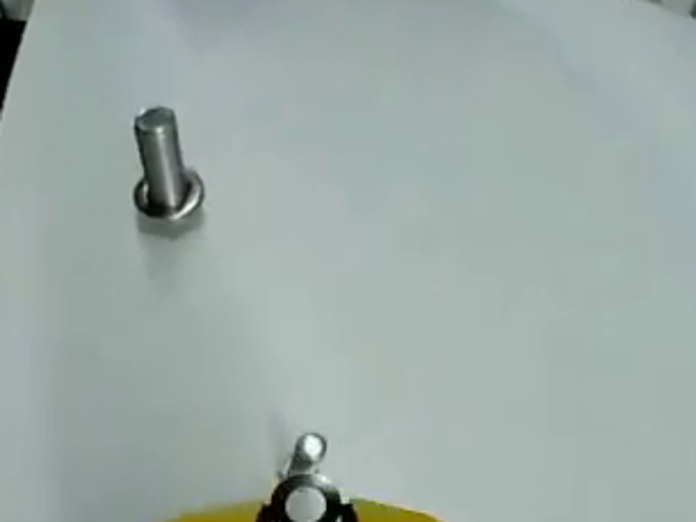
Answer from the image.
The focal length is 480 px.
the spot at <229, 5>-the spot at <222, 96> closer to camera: The spot at <222, 96>.
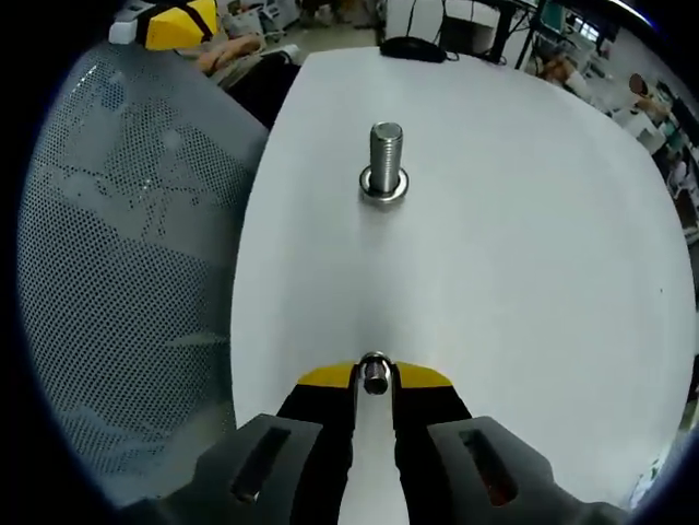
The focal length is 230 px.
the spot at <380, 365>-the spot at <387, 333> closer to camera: The spot at <380, 365>.
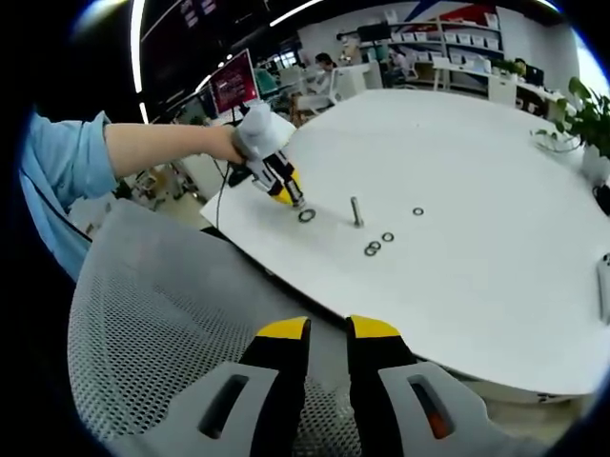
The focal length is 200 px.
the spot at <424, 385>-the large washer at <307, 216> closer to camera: The spot at <424, 385>.
